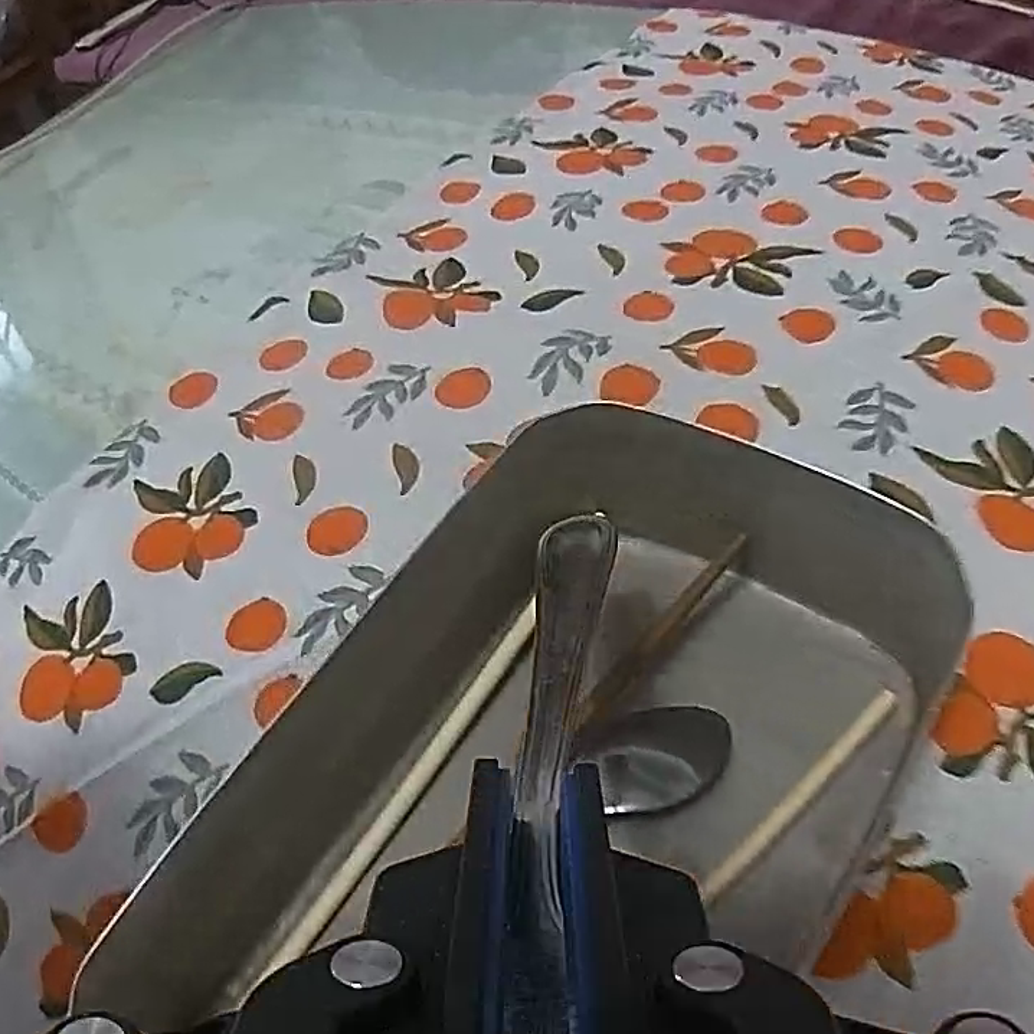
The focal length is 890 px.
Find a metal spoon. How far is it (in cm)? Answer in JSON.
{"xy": [654, 756], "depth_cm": 22.3}
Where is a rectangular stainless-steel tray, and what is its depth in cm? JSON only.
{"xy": [846, 599], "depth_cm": 22.8}
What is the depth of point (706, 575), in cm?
25.0
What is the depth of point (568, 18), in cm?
56.3
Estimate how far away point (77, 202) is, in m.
0.53
